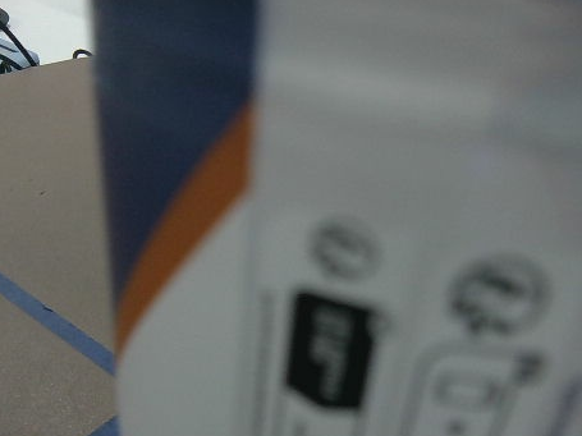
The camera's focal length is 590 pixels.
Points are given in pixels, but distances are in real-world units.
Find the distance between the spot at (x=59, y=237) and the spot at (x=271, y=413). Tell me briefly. Close to 12.1 in.
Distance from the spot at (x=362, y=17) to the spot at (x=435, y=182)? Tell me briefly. That's roughly 1.1 in.
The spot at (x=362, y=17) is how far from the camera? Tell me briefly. The camera is 3.4 in from the spot at (x=362, y=17).
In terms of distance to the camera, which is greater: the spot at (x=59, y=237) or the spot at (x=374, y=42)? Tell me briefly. The spot at (x=59, y=237).
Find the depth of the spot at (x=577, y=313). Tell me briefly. Estimated at 3.1 in.
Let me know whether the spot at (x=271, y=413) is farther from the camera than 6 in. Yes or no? No.
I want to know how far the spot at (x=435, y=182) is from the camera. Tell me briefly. The depth is 3.0 in.
